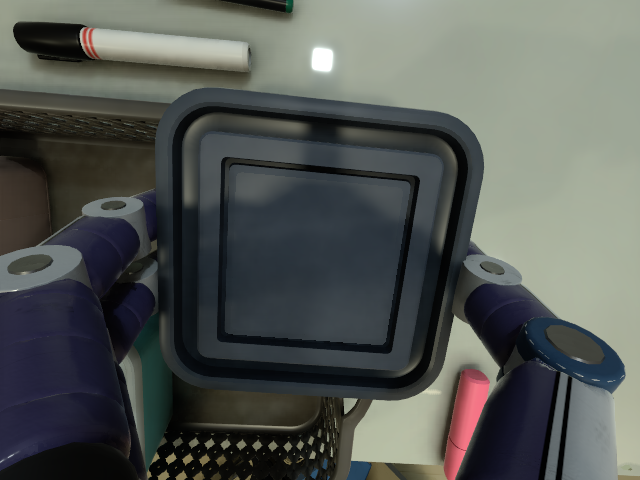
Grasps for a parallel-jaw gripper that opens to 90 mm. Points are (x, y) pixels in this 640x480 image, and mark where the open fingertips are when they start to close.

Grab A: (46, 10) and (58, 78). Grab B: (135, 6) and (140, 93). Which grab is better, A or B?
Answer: B

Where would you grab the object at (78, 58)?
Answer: [[141, 17], [145, 84]]

